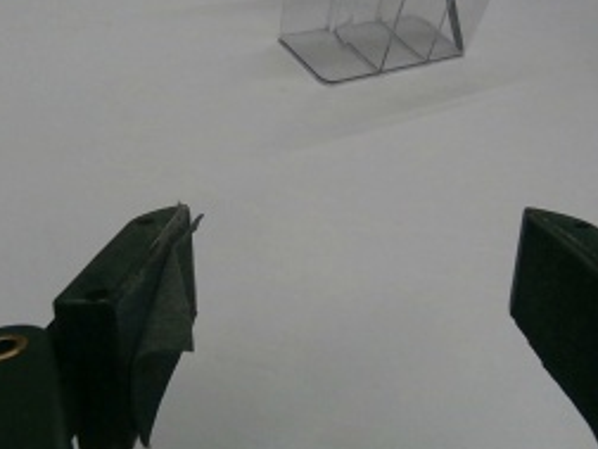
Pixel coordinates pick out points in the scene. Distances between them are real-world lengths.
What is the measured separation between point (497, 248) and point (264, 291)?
115mm

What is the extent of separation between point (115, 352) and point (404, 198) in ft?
0.685

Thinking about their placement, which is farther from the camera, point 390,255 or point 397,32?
point 397,32

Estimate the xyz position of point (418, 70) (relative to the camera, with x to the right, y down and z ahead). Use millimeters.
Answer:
(80, -103, 342)

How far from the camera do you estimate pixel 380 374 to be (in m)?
0.189

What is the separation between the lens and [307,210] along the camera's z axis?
238mm

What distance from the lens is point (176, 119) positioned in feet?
0.868

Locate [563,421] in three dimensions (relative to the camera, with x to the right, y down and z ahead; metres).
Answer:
(0.098, 0.073, 0.189)

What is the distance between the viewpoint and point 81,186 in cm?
22.4

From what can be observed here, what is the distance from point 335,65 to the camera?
11.85 inches

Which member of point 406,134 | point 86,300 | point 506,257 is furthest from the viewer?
point 406,134

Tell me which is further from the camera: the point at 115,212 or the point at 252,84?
the point at 252,84

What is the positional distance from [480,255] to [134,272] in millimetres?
201

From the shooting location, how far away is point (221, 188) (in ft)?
0.780

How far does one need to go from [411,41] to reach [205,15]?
0.452ft

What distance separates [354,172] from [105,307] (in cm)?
21.0

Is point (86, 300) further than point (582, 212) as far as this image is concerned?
No

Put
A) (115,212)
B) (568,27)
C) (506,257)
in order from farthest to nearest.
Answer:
(568,27)
(506,257)
(115,212)

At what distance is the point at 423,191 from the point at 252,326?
0.391ft

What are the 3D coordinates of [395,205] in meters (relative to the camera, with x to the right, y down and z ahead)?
(0.047, -0.009, 0.251)

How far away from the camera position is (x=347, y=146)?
0.903 feet

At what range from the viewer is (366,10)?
0.926 ft

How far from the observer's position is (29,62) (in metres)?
0.276
